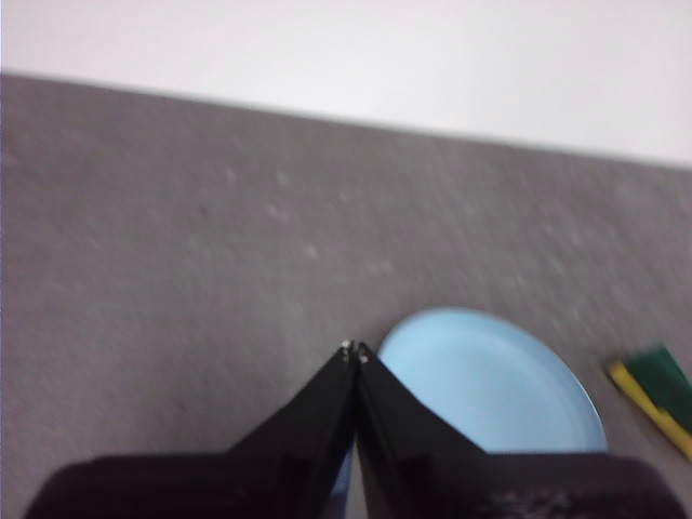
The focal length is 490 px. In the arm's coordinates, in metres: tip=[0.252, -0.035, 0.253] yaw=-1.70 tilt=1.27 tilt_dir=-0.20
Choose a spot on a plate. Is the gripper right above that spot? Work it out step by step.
Plate: at (488, 384)
Spot straight below the gripper: below the image
Gap right in the image ≈ 0.182 m
Gap up in the image ≈ 0.199 m
Image right, in the arm's axes = (cos(yaw), sin(yaw)) = (cos(-1.70), sin(-1.70)) = (-0.129, -0.992)
Image up, in the arm's axes = (-sin(yaw), cos(yaw)) = (0.992, -0.129)
Move = gap right × image right + gap up × image up = 0.182 × (-0.129, -0.992) + 0.199 × (0.992, -0.129) = (0.174, -0.206) m
New position = tip + move = (0.252, -0.035) + (0.174, -0.206) = (0.426, -0.241) m
Length of the move = √(0.174² + (-0.206)²) = 0.270 m
Lined up (within 0.02 m)? 0.270 ≥ 0.02, so no
